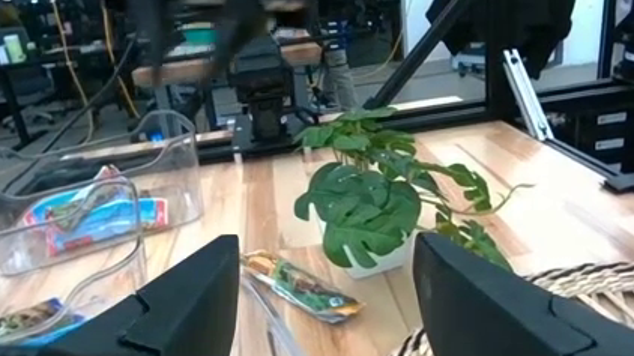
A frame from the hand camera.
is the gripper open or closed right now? open
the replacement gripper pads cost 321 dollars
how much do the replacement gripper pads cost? 321 dollars
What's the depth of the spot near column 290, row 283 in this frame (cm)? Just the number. 41.7
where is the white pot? the white pot is on the wooden table, under the green leaves.
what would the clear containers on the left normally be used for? holding or storing things
